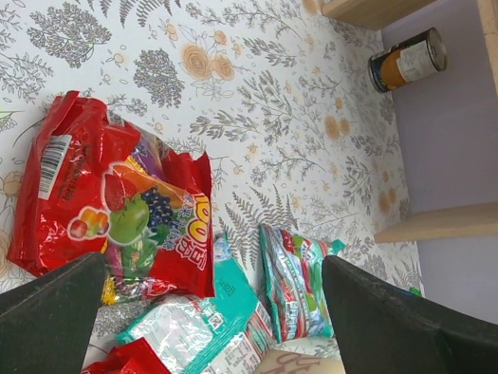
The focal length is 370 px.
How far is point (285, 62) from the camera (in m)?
0.520
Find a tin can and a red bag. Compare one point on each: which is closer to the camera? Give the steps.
Tin can: pixel (419, 56), depth ≈ 61.7 cm
Red bag: pixel (88, 199), depth ≈ 25.3 cm
Compare the depths: 25.3 < 61.7
Answer: red bag
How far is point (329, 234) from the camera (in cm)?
53.4
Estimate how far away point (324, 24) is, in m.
0.606
